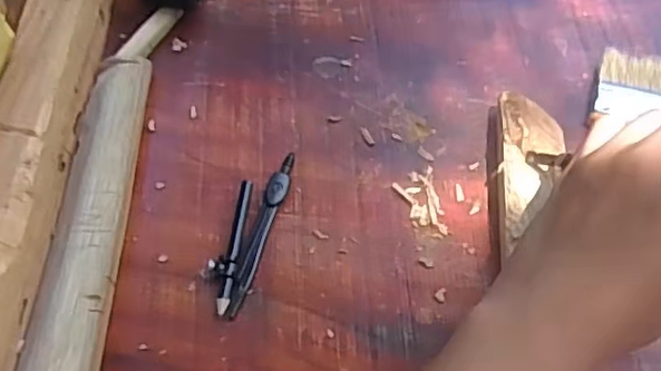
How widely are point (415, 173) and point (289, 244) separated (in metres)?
0.089

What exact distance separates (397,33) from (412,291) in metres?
0.203

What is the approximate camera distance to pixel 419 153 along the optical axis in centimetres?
41.5

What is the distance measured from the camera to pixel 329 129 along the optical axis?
42.8cm

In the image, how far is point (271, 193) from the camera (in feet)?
1.279

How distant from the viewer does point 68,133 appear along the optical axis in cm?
41.1

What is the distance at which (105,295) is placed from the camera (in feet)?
1.151

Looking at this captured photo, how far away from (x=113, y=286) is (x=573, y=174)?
0.246 metres

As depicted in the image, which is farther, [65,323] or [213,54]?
[213,54]

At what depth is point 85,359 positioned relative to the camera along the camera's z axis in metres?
0.326

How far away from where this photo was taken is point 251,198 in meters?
0.391

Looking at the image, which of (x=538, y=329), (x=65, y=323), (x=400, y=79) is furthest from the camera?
(x=400, y=79)

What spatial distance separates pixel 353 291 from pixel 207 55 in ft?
0.690

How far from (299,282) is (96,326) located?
0.108 m

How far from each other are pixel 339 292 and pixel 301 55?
0.185 meters

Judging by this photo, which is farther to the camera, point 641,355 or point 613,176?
point 641,355

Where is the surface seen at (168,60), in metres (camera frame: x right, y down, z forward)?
(-0.112, -0.086, 0.471)

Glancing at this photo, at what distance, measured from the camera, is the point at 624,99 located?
16.56 inches

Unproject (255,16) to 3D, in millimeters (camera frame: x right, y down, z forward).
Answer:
(-54, -123, 495)

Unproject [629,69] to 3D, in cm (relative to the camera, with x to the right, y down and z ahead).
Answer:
(19.7, -7.6, 43.6)

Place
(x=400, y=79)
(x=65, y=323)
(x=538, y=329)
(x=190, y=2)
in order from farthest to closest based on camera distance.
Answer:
(x=190, y=2) > (x=400, y=79) > (x=65, y=323) > (x=538, y=329)

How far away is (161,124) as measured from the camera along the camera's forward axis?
1.430 feet

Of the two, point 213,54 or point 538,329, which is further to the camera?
point 213,54
